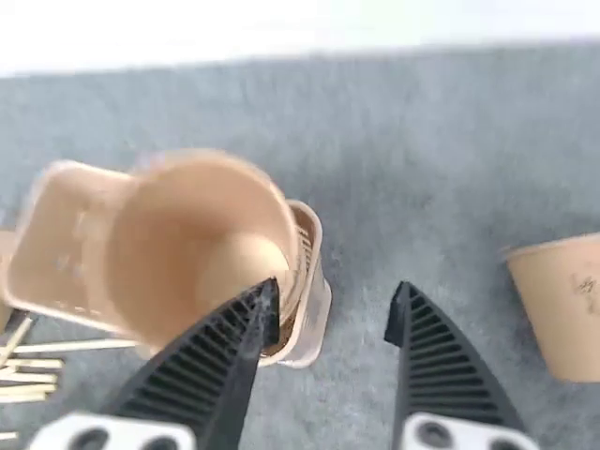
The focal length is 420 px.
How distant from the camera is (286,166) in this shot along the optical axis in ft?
1.289

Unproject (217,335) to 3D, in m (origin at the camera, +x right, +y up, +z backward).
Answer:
(-0.023, -0.027, -0.104)

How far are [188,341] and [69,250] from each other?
0.588ft

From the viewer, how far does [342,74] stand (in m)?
0.422

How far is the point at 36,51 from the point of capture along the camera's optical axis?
44.2cm

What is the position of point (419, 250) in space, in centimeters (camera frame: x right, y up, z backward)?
(9.1, -2.1, -35.0)

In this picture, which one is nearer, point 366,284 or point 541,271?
point 541,271

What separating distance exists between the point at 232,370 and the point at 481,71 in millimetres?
402

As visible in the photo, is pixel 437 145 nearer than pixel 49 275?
No

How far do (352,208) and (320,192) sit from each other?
0.033 meters

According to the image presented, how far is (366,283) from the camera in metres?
0.344

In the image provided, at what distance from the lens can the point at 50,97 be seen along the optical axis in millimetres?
470

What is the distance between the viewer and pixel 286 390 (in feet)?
1.057

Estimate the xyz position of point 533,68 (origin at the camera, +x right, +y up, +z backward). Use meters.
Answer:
(0.212, 0.148, -0.400)

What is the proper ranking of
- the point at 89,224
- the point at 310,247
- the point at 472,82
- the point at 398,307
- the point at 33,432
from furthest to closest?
the point at 472,82, the point at 33,432, the point at 89,224, the point at 310,247, the point at 398,307

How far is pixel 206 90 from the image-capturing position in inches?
17.17

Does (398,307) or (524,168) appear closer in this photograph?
(398,307)

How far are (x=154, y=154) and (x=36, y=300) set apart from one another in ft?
0.798

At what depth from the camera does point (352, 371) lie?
0.322m

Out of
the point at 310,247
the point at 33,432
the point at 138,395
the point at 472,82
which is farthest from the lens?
the point at 472,82

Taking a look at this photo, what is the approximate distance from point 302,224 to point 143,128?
292mm

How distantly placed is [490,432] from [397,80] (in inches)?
15.16

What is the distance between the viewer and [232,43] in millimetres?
426
